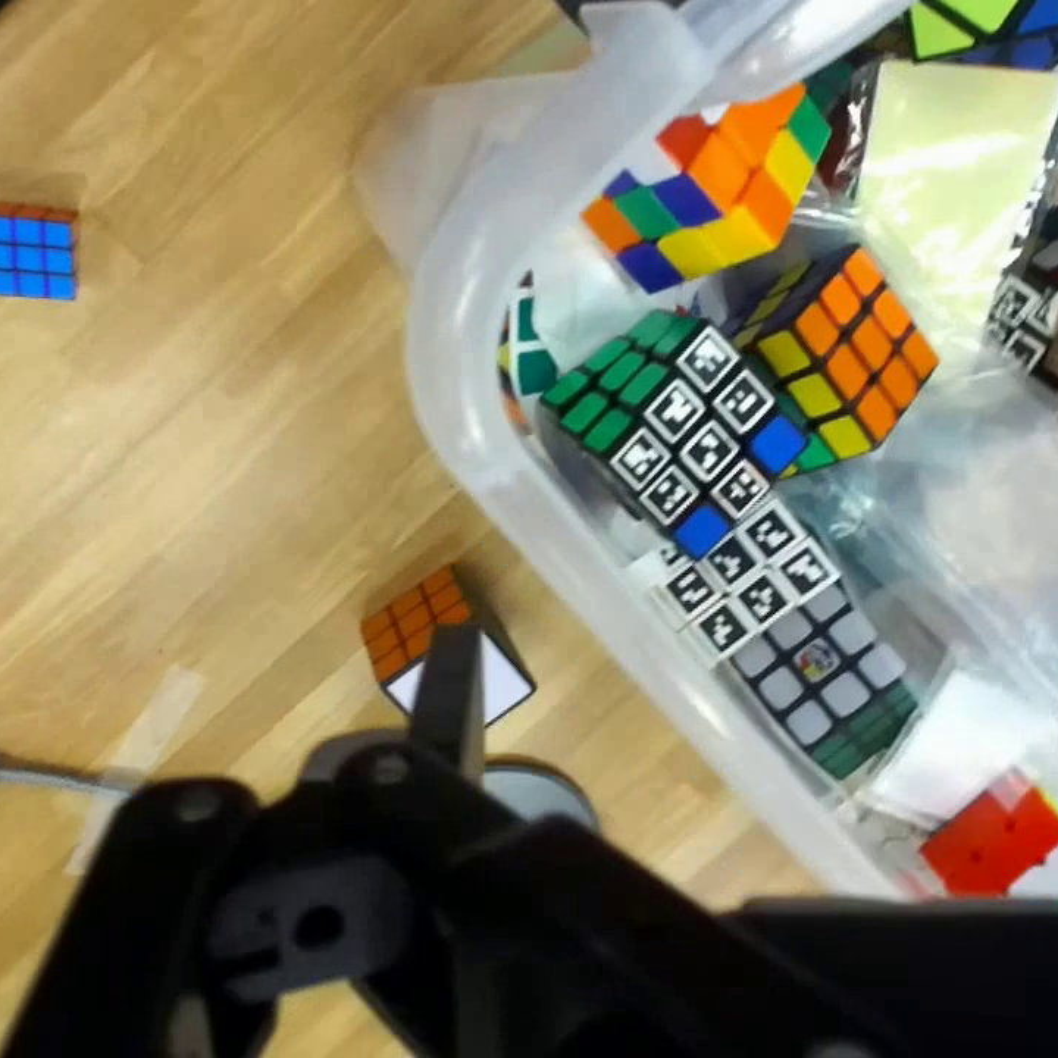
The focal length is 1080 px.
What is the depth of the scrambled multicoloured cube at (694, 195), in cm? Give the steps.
Actual size ≈ 7.9 cm
Endpoints: (592, 233), (824, 148)
Size in pixels = √((824 - 592)² + (233 - 148)²) = 247 px
Depth = focal length × actual size / size in pixels = 1080 × 7.9 / 247 = 34.5 cm
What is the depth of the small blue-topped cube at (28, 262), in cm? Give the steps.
Actual size ≈ 3.4 cm
Endpoints: (28, 297), (30, 206)
Size in pixels = √((30 - 28)² + (297 - 206)²) = 91 px
Depth = focal length × actual size / size in pixels = 1080 × 3.4 / 91 = 40.4 cm
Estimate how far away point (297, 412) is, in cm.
47.8
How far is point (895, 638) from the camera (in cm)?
43.6
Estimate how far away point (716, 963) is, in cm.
8.0
